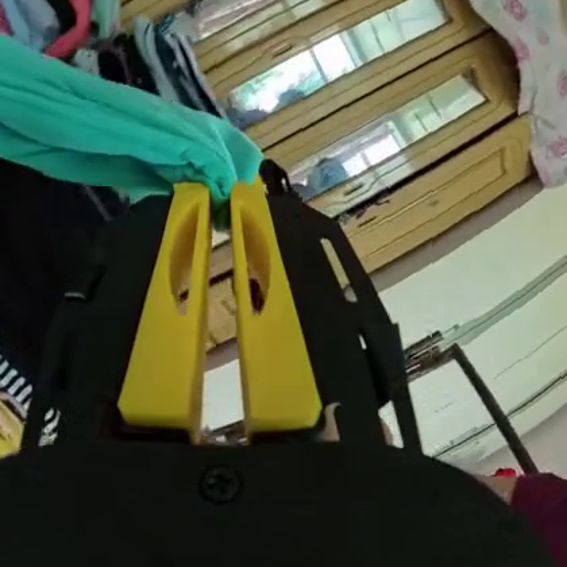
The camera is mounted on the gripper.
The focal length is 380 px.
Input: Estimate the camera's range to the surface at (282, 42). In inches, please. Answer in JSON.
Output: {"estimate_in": 73.4}
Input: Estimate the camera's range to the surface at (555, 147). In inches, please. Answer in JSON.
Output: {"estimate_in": 94.4}
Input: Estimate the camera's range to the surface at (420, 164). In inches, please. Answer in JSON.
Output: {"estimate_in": 89.4}
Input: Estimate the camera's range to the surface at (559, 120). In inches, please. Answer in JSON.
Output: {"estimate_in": 88.8}
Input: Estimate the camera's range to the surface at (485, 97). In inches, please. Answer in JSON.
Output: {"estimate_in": 86.0}
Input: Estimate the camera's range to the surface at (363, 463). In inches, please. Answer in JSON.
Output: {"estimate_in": 2.3}
